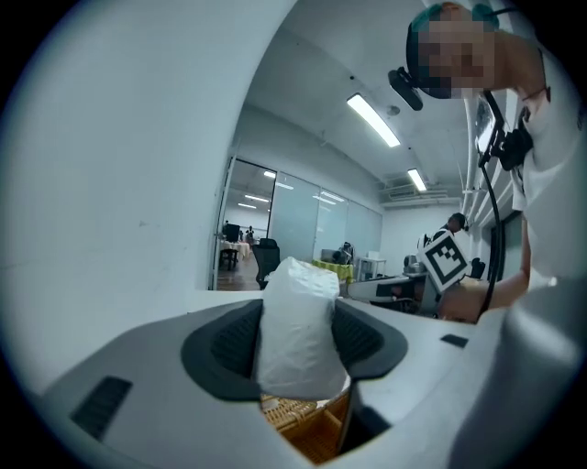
depth excess of point (x=370, y=150) over point (x=207, y=240) (m) ... 1.69
d(point (x=362, y=253), point (x=298, y=256)) (m) ... 2.41
point (x=307, y=124) or point (x=362, y=253) in front ... point (x=307, y=124)
larger camera distance point (x=206, y=169) or point (x=298, y=256) ... point (x=298, y=256)
point (x=315, y=207) / point (x=206, y=169) distance (m) ... 2.61
depth at point (x=315, y=207) (m) ... 2.97
